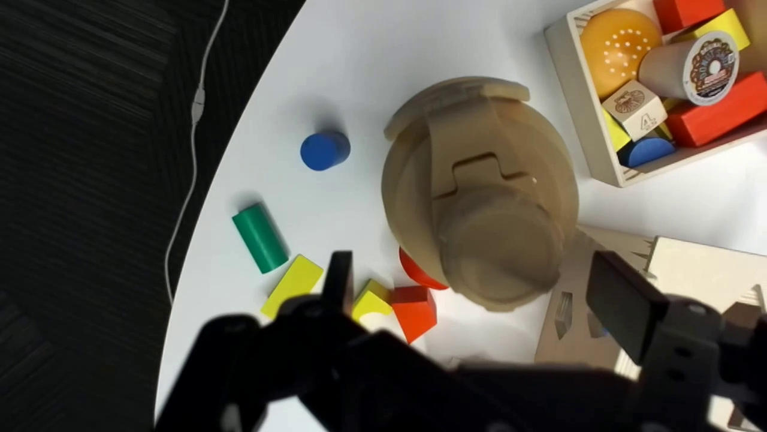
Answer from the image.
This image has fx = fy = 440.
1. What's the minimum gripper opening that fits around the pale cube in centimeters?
4.1 cm
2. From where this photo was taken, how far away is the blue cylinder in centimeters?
34.5 cm
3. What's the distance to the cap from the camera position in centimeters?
14.2 cm
